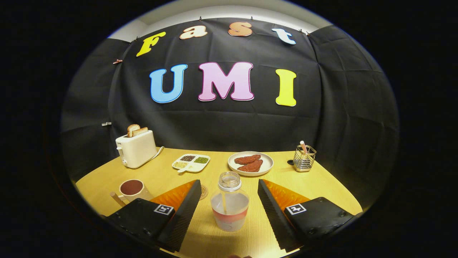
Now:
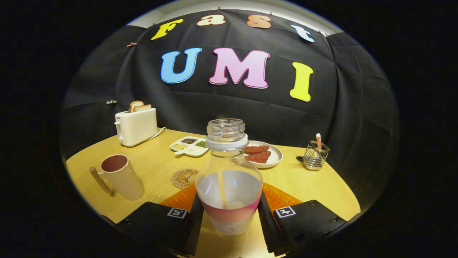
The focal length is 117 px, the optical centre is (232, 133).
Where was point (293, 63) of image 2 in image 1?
[276, 71]
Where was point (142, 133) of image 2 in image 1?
[144, 155]
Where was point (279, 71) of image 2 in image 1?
[264, 80]
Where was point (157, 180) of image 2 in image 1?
hidden
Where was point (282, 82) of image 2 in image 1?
[267, 90]
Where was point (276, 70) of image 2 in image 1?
[260, 80]
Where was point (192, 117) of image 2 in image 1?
[186, 135]
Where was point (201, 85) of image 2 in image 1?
[191, 102]
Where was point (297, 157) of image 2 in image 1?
[287, 161]
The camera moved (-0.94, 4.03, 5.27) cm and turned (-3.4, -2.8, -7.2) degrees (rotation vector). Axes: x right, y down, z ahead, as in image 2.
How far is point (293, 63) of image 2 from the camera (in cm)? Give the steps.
Same point in image 1: (276, 71)
Lens distortion: too large to triangulate
Estimated depth ≈ 54.6 cm
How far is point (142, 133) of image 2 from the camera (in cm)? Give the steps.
Same point in image 1: (144, 155)
Lens distortion: too large to triangulate
Estimated depth ≈ 42.6 cm
